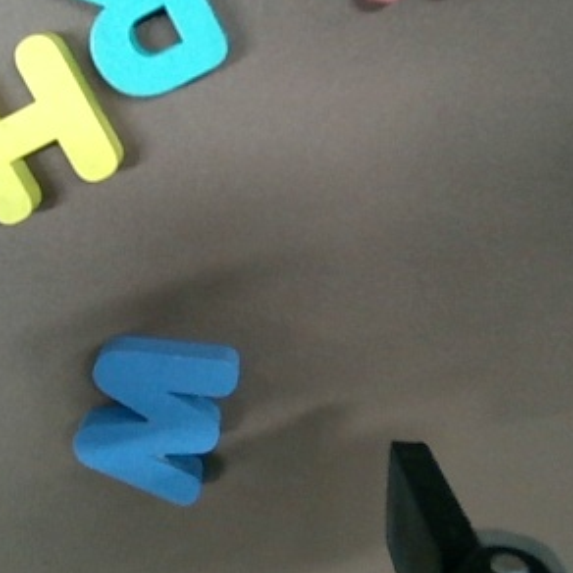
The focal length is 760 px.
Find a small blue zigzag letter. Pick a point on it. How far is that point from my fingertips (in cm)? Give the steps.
Where the fingertips would meet: pixel (178, 482), depth ≈ 16.4 cm
Small blue zigzag letter: pixel (148, 442), depth ≈ 17.2 cm
Ahead = object depth - fingertip depth = 17.2 - 16.4 = 0.8 cm
Right of the fingertips ≈ -0.7 cm
Down from the fingertips ≈ -0.6 cm
Total distance = √(ahead² + right² + down²) = √(0.8² + (-0.7)² + (-0.6)²) = 1.2 cm
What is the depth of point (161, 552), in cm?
18.7
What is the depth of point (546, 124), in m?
0.16
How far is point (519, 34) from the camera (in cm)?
15.5
